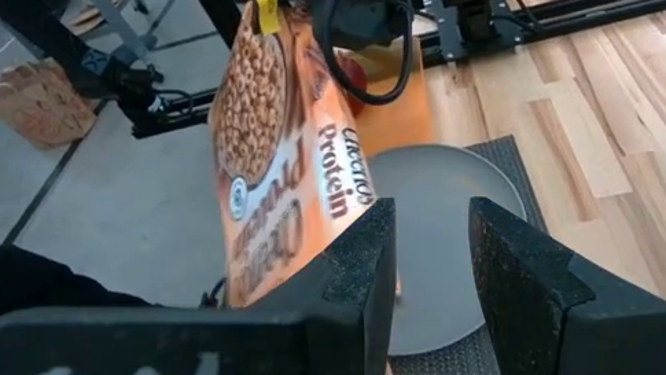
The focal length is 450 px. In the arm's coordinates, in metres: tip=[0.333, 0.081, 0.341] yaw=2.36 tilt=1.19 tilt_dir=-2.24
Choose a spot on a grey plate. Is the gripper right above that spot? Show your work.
Grey plate: pixel (431, 236)
Where the gripper would land: below the picture
Offset right in the picture: about -0.063 m
Offset up in the picture: about 0.229 m
Picture right, in the arm's axes = (cos(yaw), sin(yaw)) = (cos(2.36), sin(2.36)) = (-0.710, 0.704)
Picture up, in the arm's axes = (-sin(yaw), cos(yaw)) = (-0.704, -0.710)
Move = offset right * picture right + offset up * picture up = -0.063 * (-0.710, 0.704) + 0.229 * (-0.704, -0.710) = (-0.116, -0.207) m
New position = tip + move = (0.333, 0.081) + (-0.116, -0.207) = (0.217, -0.126) m
Length of the move = sqrt((-0.116)^2 + (-0.207)^2) = 0.237 m
Lined up (within 0.02 m)? 0.237 >= 0.02, so no
